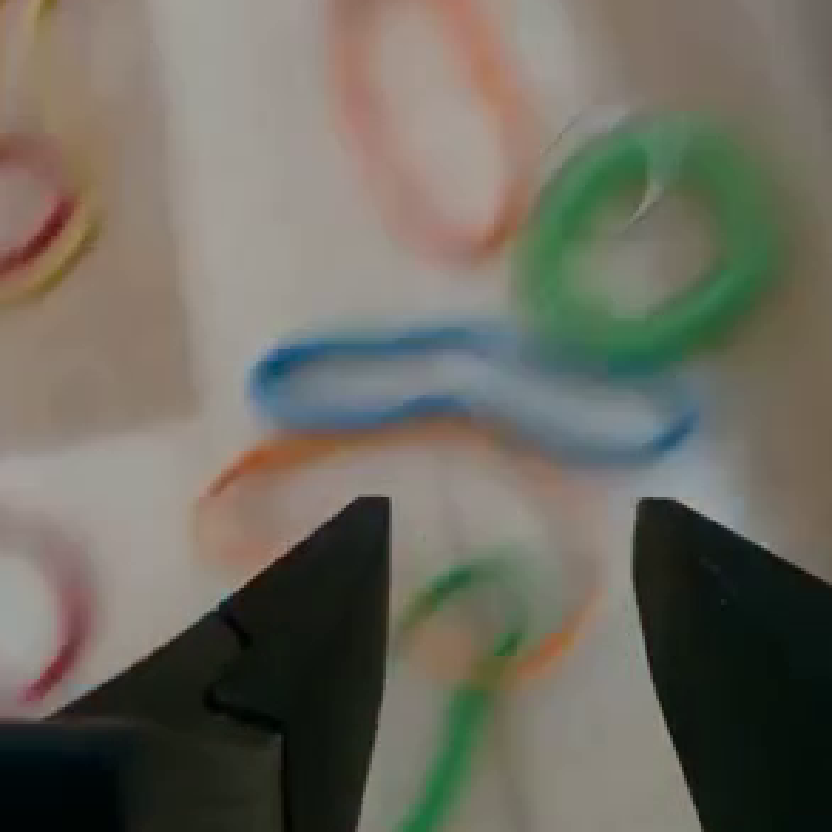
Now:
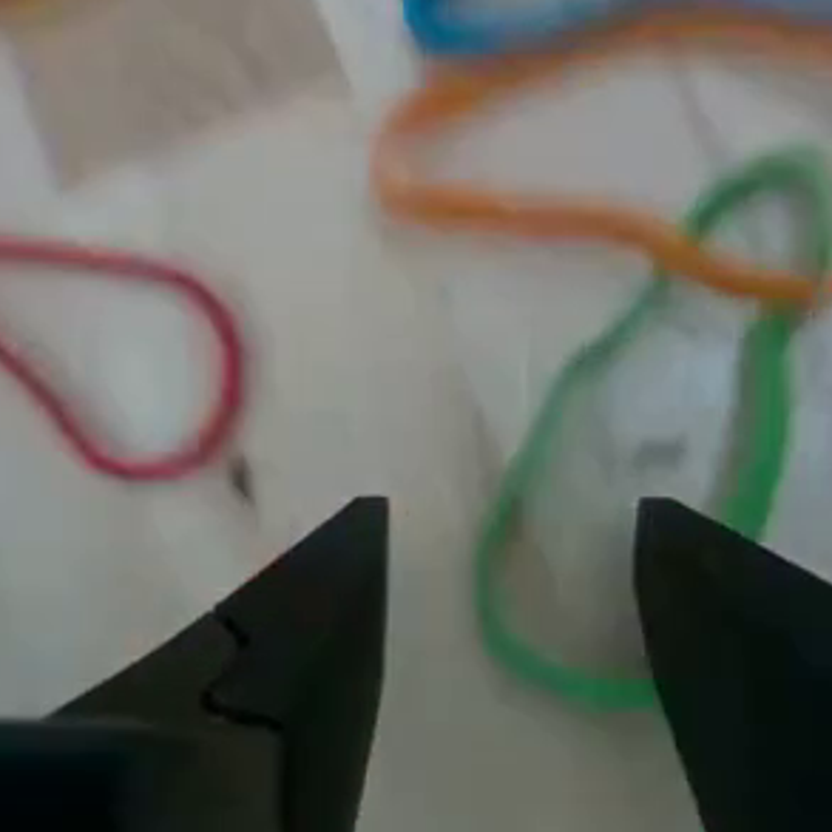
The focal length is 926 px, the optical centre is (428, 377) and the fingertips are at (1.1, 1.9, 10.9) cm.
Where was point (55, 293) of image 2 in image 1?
out of view
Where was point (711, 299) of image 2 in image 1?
[428, 660]
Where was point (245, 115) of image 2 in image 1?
[122, 433]
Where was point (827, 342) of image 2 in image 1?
[505, 713]
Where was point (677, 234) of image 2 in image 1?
[414, 602]
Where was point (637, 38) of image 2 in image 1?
[420, 439]
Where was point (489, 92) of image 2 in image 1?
[301, 459]
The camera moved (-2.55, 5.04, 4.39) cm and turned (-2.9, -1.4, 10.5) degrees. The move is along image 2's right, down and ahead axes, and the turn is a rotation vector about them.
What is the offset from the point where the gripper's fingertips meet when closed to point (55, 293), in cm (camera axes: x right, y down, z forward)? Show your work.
Match in image 1: out of view, so can't triangulate
Estimated depth ≈ 13.3 cm
Right of the camera = (x - centre x) · depth / focal length = (55 - 428) · 13.3 / 926 = -5.4 cm
Down from the camera = (y - centre y) · depth / focal length = (293 - 377) · 13.3 / 926 = -1.2 cm
Offset = (right, down, depth) - fingertips = (-5.4, -1.2, 13.3) - (1.1, 1.9, 10.9) = (-6.5, -3.1, 2.4) cm
Between the fingers? no
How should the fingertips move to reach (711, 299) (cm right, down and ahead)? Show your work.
Match in image 1: (428, 660)
Lens distortion: small
Corrected for the turn = (428, 660) rotated by (2.9, 1.4, -10.5) degrees = (497, 603)
Disparity in y = 603 - 299 = 304 px
Pixels from centre = 603 - 377 = 226 px
Depth = (focal length · move down - pixels from centre · move ahead) / disparity = (926 · 5.04 - 226 · 4.39) / 304 = (4667.04 - 992.14) / 304 = 3674.9 / 304 = 12.1 cm
Right of the camera = (x - centre x) · depth / focal length = (711 - 428) · 12.1 / 926 = 3.7 cm
Down from the camera = (y - centre y) · depth / focal length = (299 - 377) · 12.1 / 926 = -1.0 cm
Offset = (right, down, depth) - fingertips = (3.7, -1.0, 12.1) - (1.1, 1.9, 10.9) = (2.6, -2.9, 1.2) cm
Between the fingers? no
